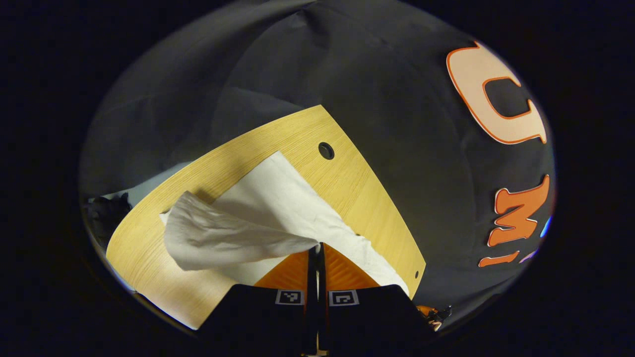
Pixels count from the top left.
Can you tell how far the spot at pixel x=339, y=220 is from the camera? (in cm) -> 35.6 cm.
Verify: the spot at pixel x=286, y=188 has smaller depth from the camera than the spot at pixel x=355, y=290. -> No.
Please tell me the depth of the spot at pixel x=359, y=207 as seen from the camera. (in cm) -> 42.9 cm.
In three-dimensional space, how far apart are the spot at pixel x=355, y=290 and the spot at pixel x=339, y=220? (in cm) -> 29.7 cm.
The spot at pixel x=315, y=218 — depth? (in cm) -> 32.5 cm.
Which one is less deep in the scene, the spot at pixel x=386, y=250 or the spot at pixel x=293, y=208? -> The spot at pixel x=293, y=208.
